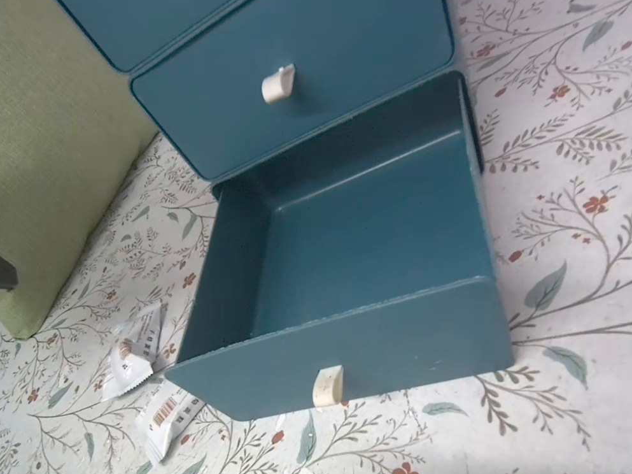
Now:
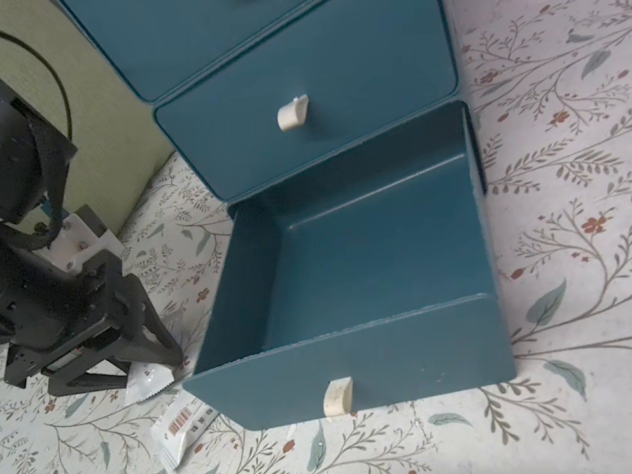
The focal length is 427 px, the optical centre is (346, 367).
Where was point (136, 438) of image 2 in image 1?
[121, 428]
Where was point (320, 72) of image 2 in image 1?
[307, 40]
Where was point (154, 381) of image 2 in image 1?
[134, 372]
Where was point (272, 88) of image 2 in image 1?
[256, 57]
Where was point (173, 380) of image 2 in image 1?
[155, 369]
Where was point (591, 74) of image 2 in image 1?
[593, 46]
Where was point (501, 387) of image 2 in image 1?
[499, 375]
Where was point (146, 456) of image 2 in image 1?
[130, 448]
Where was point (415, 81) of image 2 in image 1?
[409, 49]
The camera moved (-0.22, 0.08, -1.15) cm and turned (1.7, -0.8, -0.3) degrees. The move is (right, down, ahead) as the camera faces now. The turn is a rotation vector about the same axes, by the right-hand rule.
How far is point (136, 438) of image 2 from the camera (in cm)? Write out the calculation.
Match in image 1: (121, 428)
Lens distortion: small
Without the rotation = (121, 428) rotated by (-1.7, 0.8, 0.3) degrees = (127, 439)
Disparity in x = 127 - 136 = -9 px, too small to triangulate
Estimated depth ≈ 36.5 cm
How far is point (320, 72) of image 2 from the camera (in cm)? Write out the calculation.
Match in image 1: (307, 40)
Lens distortion: small, but non-square pixels can throw off triangulation
Estimated depth ≈ 25.1 cm
